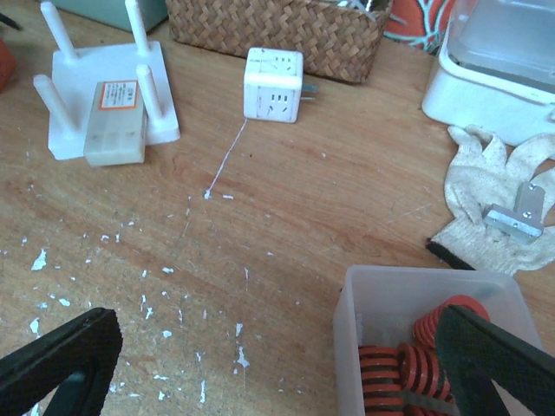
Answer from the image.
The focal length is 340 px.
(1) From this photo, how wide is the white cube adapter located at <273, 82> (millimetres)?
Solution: Approximately 58 millimetres.
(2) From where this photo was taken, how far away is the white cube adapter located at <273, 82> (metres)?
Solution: Depth: 0.326 metres.
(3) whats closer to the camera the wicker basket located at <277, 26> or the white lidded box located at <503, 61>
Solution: The white lidded box.
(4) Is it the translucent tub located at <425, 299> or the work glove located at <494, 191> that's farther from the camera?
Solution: The farther one is the work glove.
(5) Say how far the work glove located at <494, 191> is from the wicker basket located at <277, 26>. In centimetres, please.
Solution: Approximately 28.9 centimetres.
